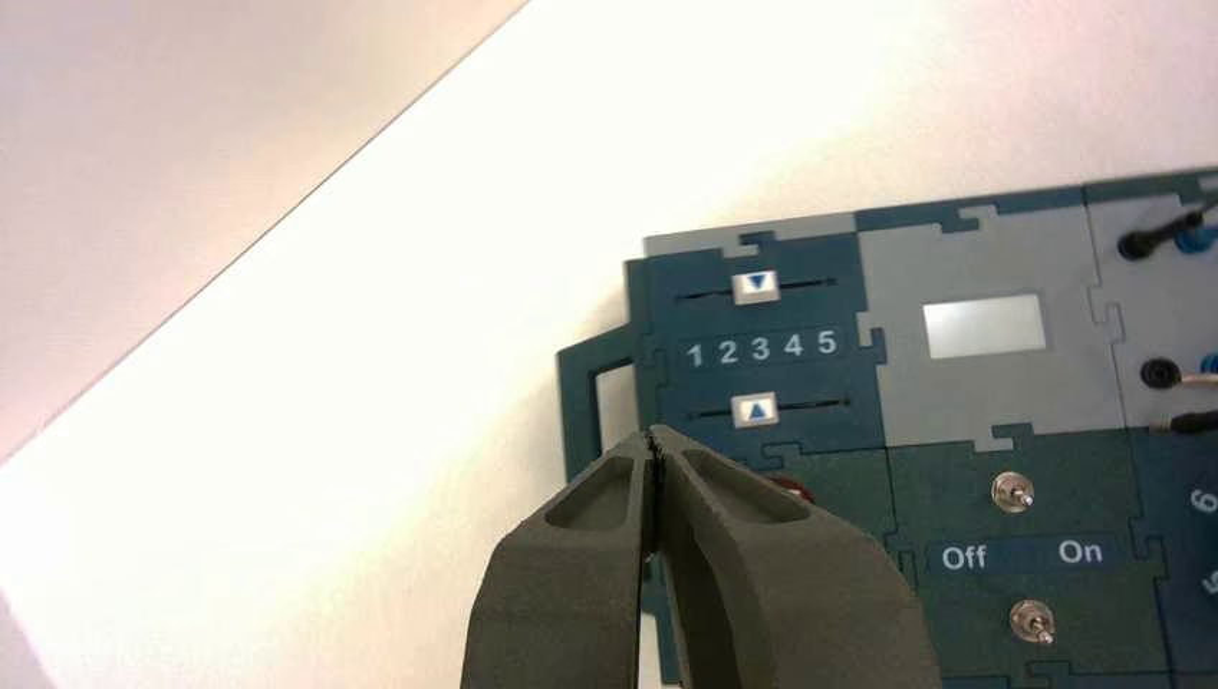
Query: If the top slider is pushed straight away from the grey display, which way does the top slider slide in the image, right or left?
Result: left
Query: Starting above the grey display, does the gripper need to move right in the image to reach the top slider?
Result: no
